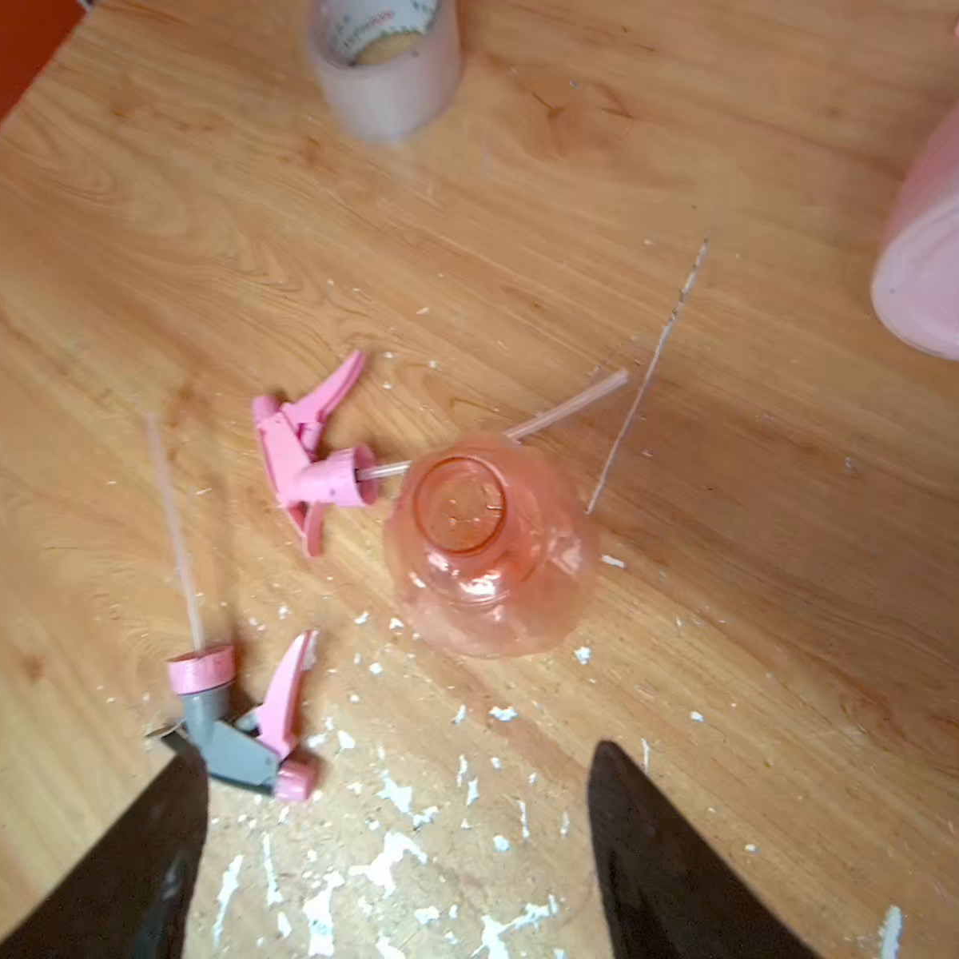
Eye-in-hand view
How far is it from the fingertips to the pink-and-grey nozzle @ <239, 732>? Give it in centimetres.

19.6 centimetres.

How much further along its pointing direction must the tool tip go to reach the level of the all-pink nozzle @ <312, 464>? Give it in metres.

0.195 metres.

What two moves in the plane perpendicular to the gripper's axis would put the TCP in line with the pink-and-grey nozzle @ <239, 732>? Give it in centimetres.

Left by 8.0 centimetres, down by 13.6 centimetres.

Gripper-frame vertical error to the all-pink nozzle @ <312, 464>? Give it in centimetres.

Down by 3.9 centimetres.

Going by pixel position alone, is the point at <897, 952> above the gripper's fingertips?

No.

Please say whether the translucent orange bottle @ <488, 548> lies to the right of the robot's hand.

Yes.

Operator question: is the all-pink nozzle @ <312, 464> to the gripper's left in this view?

Yes.

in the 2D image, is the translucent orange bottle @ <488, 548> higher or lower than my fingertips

Higher.

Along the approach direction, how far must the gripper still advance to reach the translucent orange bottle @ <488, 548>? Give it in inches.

2.6 inches.

